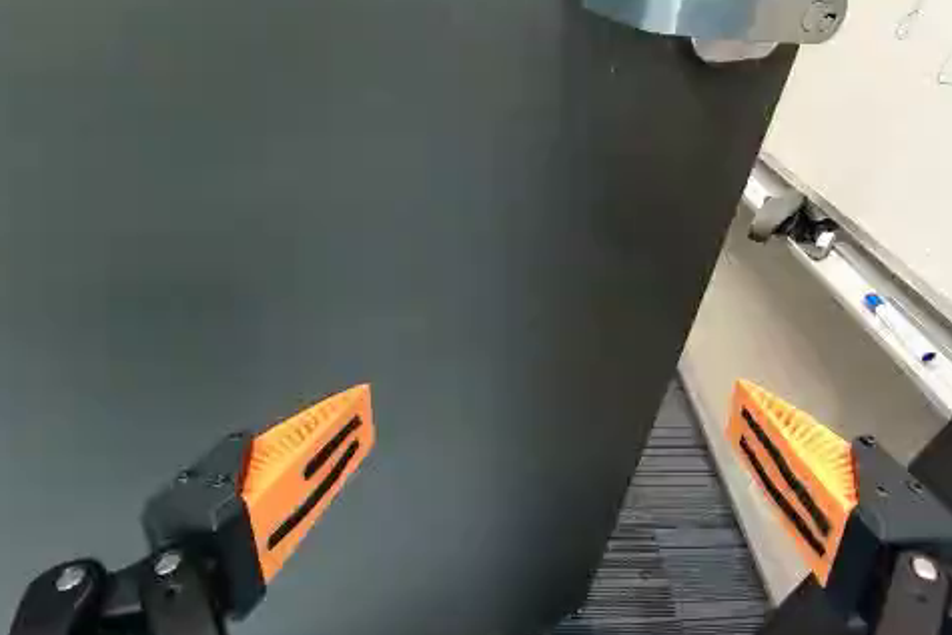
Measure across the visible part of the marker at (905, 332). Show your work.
Actual span ≈ 11.7 cm
Edge pixels: (868, 293), (933, 362)
Span in pixels = √((933 − 868)² + (362 − 293)²) = 95 px
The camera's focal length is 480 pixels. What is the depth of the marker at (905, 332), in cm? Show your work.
Distance from the camera = focal length × actual span ÷ span in pixels = 480 × 11.7 ÷ 95 = 59.1 cm
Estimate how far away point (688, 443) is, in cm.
123.8
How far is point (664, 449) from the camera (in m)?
1.219
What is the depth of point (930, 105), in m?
0.617
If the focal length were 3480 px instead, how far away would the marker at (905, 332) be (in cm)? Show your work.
Distance from the camera = focal length × actual span ÷ span in pixels = 3480 × 11.7 ÷ 95 = 428.6 cm
